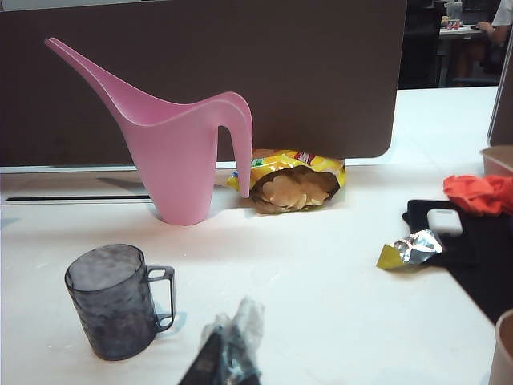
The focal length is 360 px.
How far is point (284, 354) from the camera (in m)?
0.384
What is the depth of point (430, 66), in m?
3.180
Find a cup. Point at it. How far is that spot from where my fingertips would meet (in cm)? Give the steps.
Where the fingertips would meet: pixel (227, 333), depth ≈ 9.6 cm
Cup: pixel (119, 300), depth ≈ 35.8 cm
Forward = object depth - fingertip depth = 35.8 - 9.6 = 26.2 cm
Right of the fingertips ≈ -13.0 cm
Down from the fingertips ≈ 6.9 cm
Total distance = sqrt(forward^2 + right^2 + down^2) = sqrt(26.2^2 + (-13.0)^2 + 6.9^2) = 30.1 cm
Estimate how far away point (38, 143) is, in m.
0.838
